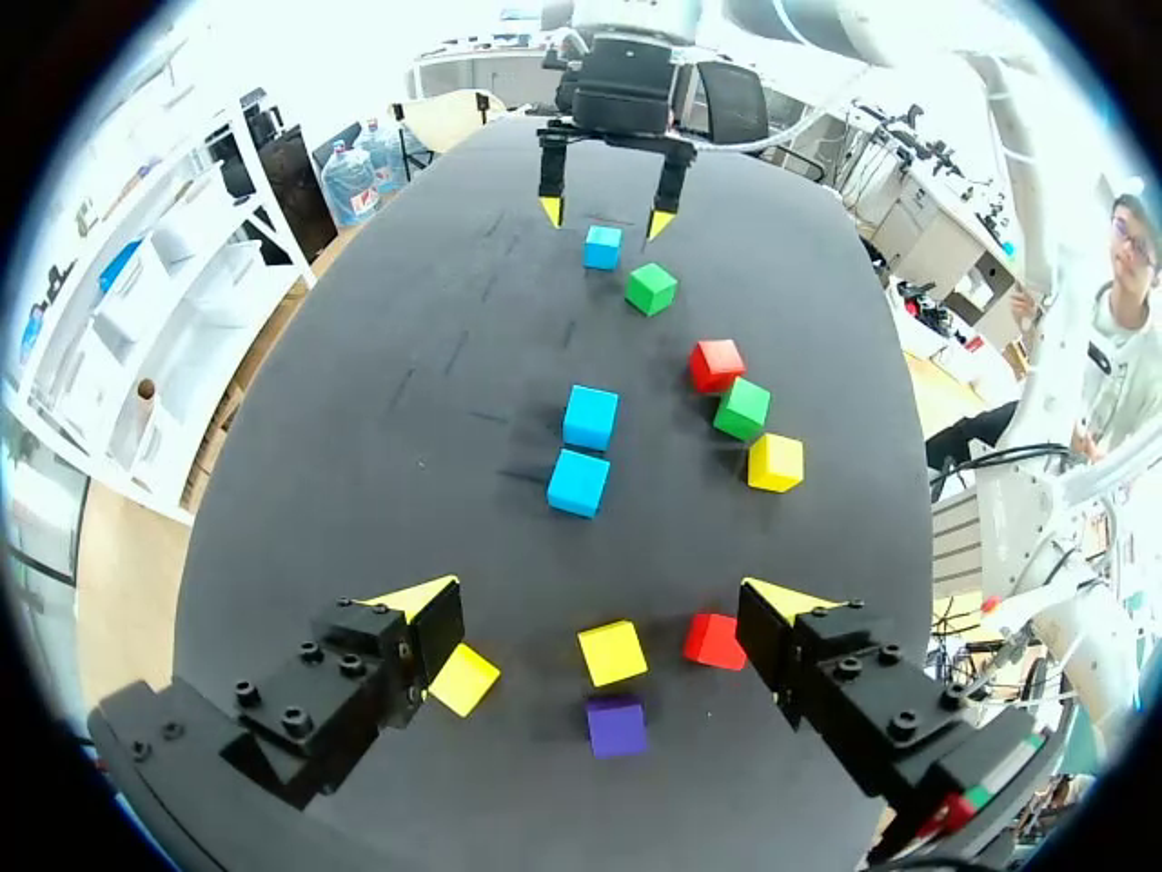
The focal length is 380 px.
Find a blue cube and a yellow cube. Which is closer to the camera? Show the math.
Blue cube: at (578, 473), depth ≈ 22.6 cm
Yellow cube: at (610, 649), depth ≈ 18.6 cm
Compare the depths: 18.6 < 22.6
Closer: yellow cube
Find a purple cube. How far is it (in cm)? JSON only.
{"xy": [614, 716], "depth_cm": 16.9}
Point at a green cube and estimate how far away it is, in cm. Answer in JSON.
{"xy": [745, 407], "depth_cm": 25.3}
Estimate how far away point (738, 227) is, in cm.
39.9
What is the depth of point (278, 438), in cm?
24.1
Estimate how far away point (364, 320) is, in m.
0.295
